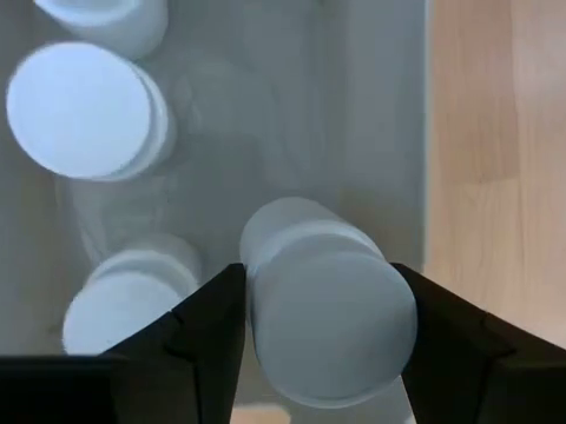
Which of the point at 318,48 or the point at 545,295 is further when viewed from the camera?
the point at 545,295

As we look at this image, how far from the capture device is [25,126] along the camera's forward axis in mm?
109

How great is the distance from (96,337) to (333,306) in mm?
80

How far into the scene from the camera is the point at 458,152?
0.666 ft

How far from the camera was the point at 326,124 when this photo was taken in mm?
190

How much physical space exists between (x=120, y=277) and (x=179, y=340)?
6.1 cm

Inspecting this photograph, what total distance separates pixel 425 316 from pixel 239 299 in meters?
0.039

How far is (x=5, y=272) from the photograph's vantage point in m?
0.172

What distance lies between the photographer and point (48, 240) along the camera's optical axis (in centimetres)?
18.1

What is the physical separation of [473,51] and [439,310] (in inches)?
6.90

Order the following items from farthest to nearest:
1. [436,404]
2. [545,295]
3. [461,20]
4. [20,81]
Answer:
[545,295] → [461,20] → [20,81] → [436,404]

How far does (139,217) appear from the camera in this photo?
184 millimetres

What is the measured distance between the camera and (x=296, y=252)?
0.287ft

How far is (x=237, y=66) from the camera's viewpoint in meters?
0.180

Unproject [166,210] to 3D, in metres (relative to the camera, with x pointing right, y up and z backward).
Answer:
(-0.056, 0.001, -0.184)

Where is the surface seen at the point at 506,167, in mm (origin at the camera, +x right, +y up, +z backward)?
(123, 24, -208)

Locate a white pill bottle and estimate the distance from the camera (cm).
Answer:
[324, 309], 8.0 cm

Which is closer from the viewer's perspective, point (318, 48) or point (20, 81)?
point (20, 81)
